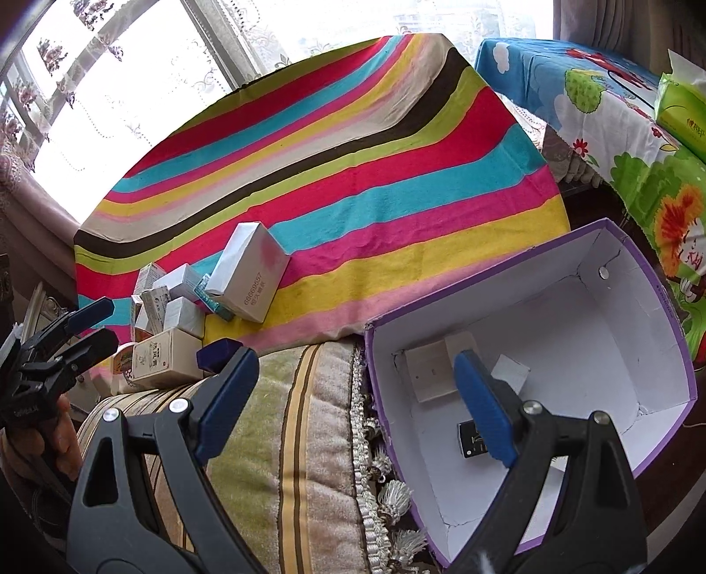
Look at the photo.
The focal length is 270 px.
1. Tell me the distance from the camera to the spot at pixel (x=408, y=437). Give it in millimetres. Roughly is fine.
227
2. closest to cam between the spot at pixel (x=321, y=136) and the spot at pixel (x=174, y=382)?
spot at pixel (x=174, y=382)
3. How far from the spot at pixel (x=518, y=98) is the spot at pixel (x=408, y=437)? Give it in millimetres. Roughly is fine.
610
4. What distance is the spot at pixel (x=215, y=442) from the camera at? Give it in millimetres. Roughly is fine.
64
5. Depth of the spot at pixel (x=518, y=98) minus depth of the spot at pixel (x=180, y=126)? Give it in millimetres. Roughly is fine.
-131
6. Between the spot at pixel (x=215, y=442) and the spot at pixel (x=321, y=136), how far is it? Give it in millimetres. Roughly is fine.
510
